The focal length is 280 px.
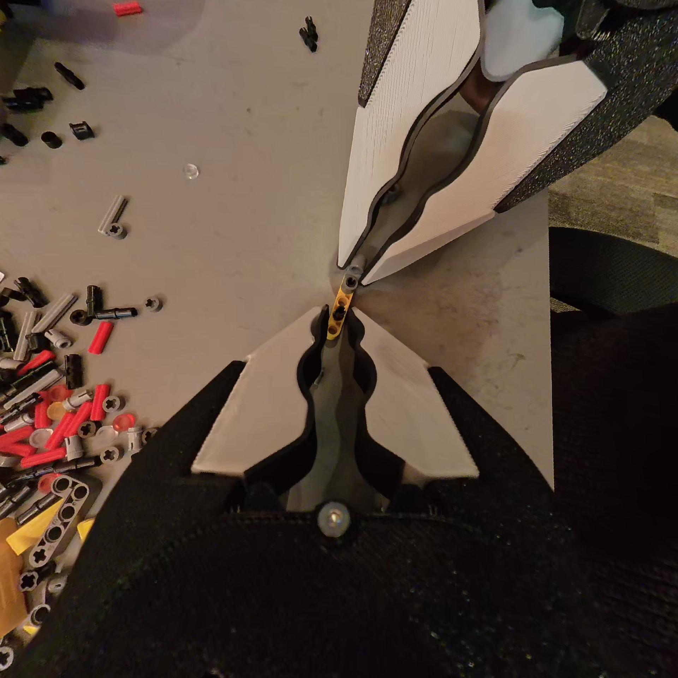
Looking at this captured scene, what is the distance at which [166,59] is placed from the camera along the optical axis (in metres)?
0.179

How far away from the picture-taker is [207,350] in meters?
0.143

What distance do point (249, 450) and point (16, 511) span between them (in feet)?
0.436

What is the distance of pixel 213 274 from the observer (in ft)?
0.500

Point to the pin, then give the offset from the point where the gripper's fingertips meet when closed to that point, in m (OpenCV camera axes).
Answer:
[355,267], offset (0.009, -0.024, 0.001)

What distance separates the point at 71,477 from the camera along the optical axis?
4.63 inches

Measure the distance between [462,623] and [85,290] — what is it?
0.189 meters

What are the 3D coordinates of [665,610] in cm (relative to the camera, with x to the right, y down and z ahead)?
(12.5, 10.4, 10.9)

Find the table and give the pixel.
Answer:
(227, 183)

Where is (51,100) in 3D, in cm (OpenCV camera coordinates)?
(-16.5, -13.7, 16.3)

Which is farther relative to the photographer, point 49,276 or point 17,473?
point 49,276

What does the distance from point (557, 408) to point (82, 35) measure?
36.7 cm

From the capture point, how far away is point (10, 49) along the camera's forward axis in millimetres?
168

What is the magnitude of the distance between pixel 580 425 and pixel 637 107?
14.5cm

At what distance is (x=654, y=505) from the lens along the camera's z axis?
0.404ft

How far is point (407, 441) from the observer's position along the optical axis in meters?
0.071

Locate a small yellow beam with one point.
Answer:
(340,310)

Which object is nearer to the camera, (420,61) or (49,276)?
(420,61)

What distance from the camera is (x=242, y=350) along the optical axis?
0.145m

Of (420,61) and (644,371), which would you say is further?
(644,371)
